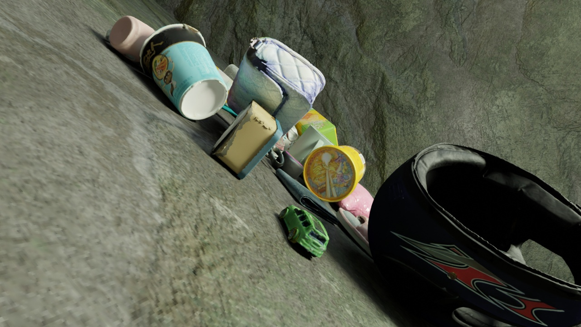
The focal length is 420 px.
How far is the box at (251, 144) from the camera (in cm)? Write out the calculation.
Edges: (270, 114), (225, 164)
Real size ≈ 9.8 cm
Size in the image = √((270 − 225)² + (164 − 114)²) = 67 px
Depth = focal length × real size / size in the image = 420 × 9.8 / 67 = 61.4 cm
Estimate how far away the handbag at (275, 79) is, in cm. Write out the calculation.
Edges: (238, 68), (314, 101)
Real size ≈ 14.0 cm
Size in the image = √((314 − 238)² + (101 − 68)²) = 83 px
Depth = focal length × real size / size in the image = 420 × 14.0 / 83 = 70.8 cm
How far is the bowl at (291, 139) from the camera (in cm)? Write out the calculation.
Edges: (298, 134), (284, 149)
Real size ≈ 5.6 cm
Size in the image = √((298 − 284)² + (149 − 134)²) = 21 px
Depth = focal length × real size / size in the image = 420 × 5.6 / 21 = 112.0 cm
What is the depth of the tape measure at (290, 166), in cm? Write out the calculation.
Edges: (281, 152), (303, 170)
Real size ≈ 5.6 cm
Size in the image = √((303 − 281)² + (170 − 152)²) = 28 px
Depth = focal length × real size / size in the image = 420 × 5.6 / 28 = 84.0 cm
